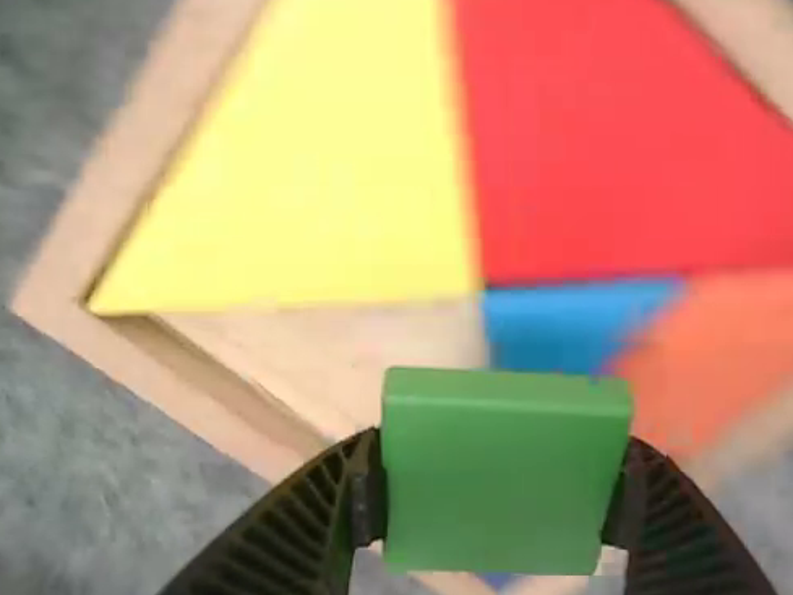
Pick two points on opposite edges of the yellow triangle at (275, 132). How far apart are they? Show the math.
Actual span: about 4.9 cm
Edge pixels: (269, 0), (283, 303)
Span in the image = sqrt((283 - 269)^2 + (303 - 0)^2) = 303 px
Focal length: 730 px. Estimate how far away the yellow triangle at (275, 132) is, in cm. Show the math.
Distance = focal length * actual span / span in the image = 730 * 4.9 / 303 = 11.8 cm
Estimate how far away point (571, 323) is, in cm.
13.1
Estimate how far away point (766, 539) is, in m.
0.167
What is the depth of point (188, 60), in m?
0.111
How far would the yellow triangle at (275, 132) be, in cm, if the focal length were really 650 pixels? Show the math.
Distance = focal length * actual span / span in the image = 650 * 4.9 / 303 = 10.5 cm
